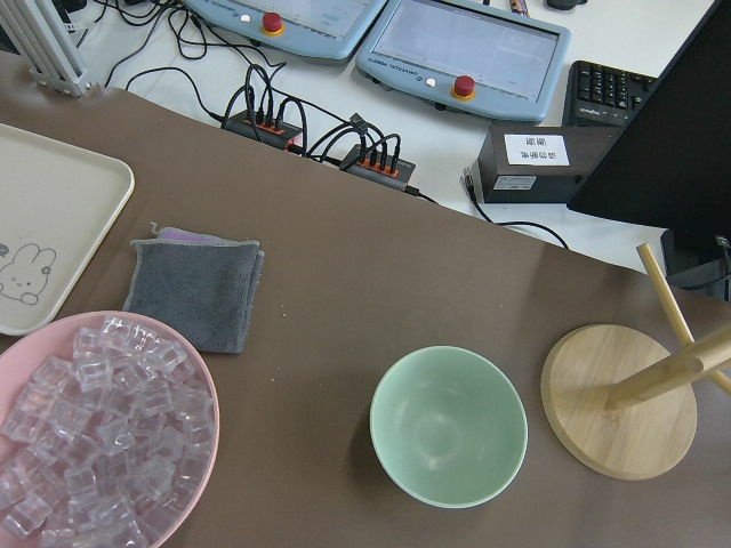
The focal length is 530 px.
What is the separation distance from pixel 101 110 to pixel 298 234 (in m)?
0.300

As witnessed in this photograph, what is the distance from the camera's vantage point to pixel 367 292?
55.9 cm

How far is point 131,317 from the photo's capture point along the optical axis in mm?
435

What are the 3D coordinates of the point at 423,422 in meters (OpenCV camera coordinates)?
(0.052, 0.140, 0.490)

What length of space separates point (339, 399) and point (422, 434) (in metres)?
0.085

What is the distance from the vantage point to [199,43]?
2.777 feet

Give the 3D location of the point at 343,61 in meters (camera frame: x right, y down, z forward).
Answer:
(-0.037, -0.331, 0.826)

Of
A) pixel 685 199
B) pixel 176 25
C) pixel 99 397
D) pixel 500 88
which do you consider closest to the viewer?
pixel 99 397

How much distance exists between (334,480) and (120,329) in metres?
0.228

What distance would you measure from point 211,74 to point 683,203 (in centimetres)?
67.1

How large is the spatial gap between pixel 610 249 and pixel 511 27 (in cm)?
39.9

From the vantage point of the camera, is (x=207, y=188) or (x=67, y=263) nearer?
(x=67, y=263)

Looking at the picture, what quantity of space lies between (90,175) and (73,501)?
35.8 centimetres

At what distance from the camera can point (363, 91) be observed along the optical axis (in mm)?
815

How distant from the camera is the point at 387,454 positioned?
1.464 feet

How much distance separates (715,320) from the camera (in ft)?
1.849

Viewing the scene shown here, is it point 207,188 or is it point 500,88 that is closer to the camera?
point 207,188

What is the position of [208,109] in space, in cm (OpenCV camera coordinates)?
(-23.5, -24.3, 78.5)

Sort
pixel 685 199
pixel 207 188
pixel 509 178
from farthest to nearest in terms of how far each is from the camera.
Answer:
pixel 509 178 > pixel 207 188 > pixel 685 199

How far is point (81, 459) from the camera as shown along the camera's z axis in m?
0.433

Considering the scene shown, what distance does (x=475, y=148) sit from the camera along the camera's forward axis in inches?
30.57

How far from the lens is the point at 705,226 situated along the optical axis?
1.862 feet
